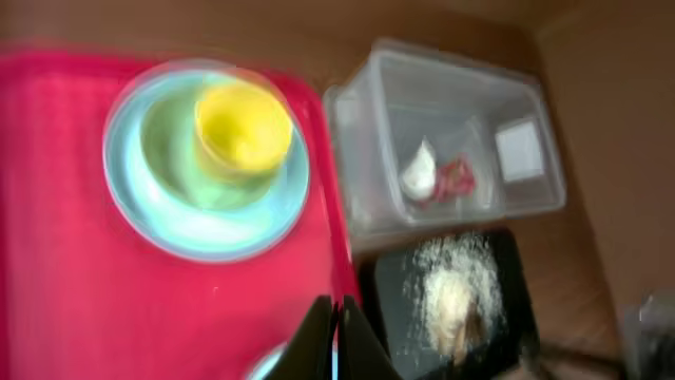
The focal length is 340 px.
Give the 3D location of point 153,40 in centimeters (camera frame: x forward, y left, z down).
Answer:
(34.0, 18.6, -15.0)

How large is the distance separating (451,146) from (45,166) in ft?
1.61

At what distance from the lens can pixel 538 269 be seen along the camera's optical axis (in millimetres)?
586

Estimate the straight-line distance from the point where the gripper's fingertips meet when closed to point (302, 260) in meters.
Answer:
0.28

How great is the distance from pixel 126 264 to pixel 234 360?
0.13 meters

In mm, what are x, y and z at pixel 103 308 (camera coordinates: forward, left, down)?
(270, 187, 94)

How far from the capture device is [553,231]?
637 millimetres

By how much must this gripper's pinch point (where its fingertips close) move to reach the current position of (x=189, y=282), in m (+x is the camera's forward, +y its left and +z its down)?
(0.210, 0.133, 0.048)

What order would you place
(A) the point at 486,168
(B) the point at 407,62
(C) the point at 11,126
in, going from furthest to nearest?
1. (A) the point at 486,168
2. (B) the point at 407,62
3. (C) the point at 11,126

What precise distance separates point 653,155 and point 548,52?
11.37 inches

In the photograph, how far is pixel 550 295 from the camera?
587mm

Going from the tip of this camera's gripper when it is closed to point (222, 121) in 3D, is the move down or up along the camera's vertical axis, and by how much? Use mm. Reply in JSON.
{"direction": "up", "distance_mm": 88}

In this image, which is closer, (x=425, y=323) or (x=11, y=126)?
(x=11, y=126)

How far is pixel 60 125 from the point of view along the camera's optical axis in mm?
283

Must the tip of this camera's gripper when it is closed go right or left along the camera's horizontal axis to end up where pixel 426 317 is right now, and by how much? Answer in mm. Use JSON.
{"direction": "right", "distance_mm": 111}

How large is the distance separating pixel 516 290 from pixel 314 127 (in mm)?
393

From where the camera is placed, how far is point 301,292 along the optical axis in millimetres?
357

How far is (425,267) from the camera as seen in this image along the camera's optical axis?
44.9 centimetres

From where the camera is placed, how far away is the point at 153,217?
29.7cm

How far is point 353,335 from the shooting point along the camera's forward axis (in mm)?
69

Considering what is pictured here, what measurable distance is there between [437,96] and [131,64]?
1.227ft

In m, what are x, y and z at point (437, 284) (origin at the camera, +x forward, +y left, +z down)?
(0.451, -0.129, 0.123)

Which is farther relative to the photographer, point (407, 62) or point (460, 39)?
point (460, 39)

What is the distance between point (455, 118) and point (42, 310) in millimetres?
550

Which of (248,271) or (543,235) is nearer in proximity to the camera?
(248,271)

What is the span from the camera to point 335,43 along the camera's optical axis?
46.4 centimetres

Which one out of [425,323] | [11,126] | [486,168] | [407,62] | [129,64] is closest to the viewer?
[11,126]
